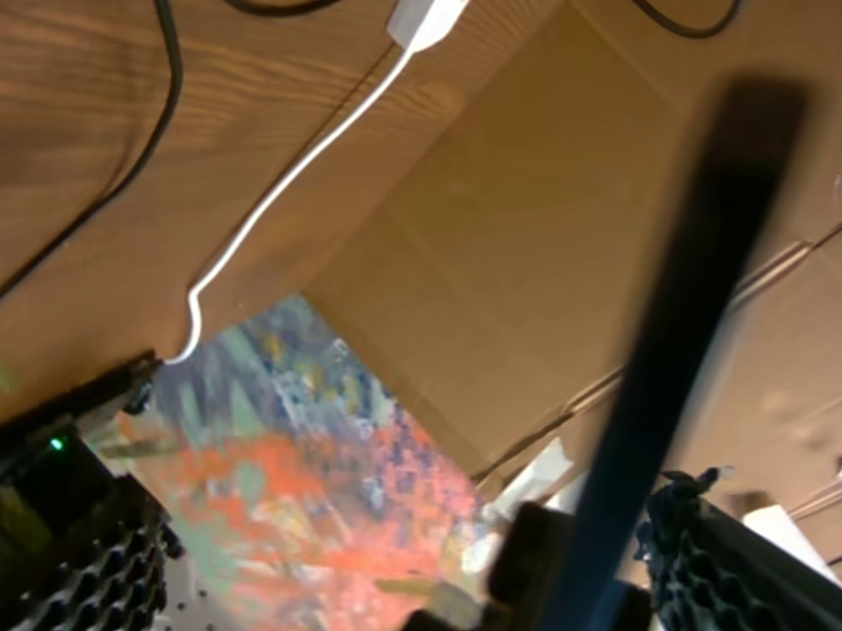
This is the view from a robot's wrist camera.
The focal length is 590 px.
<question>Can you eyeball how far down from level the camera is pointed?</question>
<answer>0 deg</answer>
